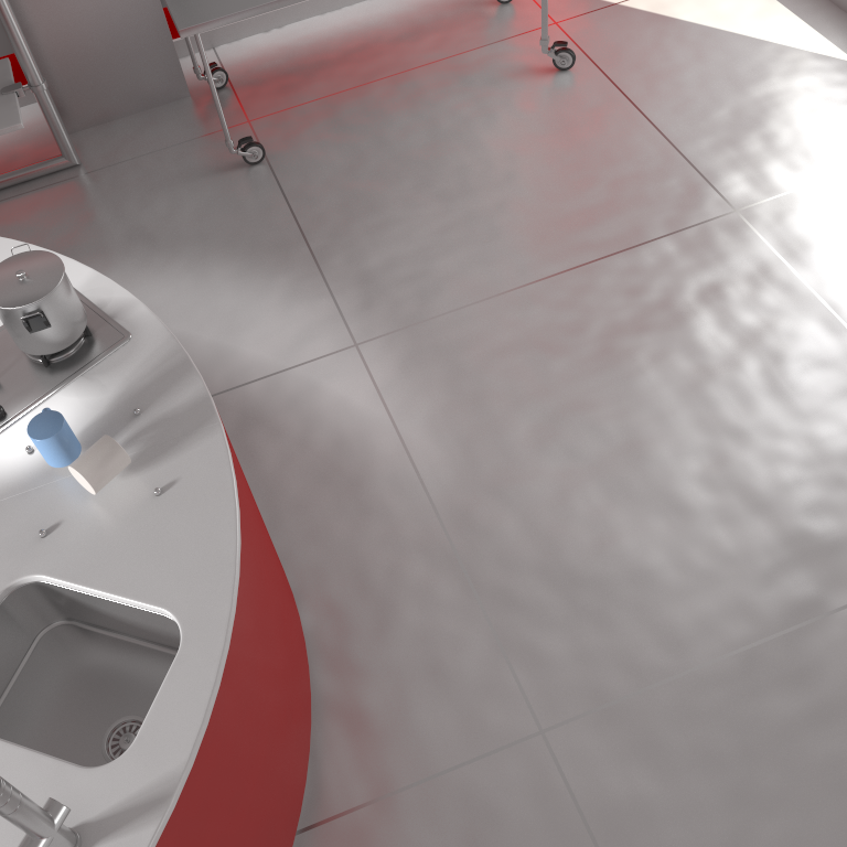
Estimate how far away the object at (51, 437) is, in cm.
208.6
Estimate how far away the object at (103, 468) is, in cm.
203.8
